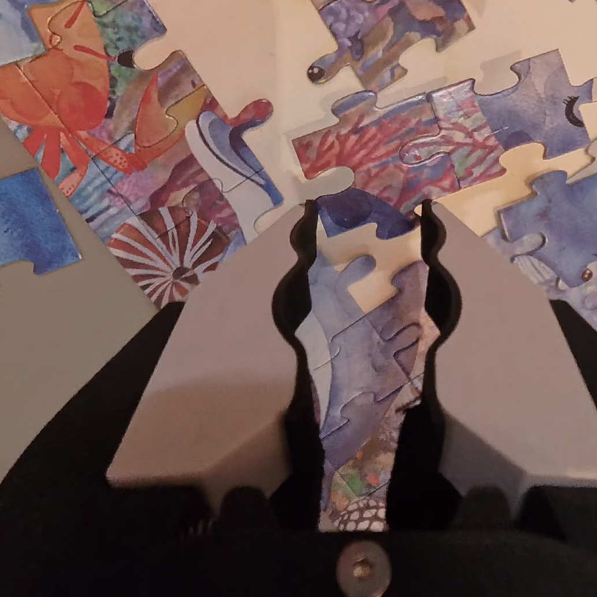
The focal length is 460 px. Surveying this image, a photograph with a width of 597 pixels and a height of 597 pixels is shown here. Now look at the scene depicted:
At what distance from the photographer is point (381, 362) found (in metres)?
0.19

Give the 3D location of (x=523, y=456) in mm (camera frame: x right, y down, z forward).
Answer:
(32, 22, 63)

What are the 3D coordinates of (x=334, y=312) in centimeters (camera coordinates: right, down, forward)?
(1.6, 0.4, 18.4)

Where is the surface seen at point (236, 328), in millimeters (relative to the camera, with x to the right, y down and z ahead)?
(-10, 5, 89)

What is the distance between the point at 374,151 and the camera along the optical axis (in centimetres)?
16.6

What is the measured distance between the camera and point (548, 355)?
3.01 inches

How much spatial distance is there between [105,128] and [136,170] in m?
0.02

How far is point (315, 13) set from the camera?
15.3cm

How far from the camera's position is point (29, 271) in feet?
0.59

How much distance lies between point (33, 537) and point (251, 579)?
2.9cm

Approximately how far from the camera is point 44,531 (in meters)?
0.07

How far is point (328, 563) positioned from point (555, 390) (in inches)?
1.73

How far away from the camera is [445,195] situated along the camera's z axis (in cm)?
17.0

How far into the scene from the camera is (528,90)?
0.16m

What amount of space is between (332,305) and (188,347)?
0.334ft

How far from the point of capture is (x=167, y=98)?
16.2 centimetres
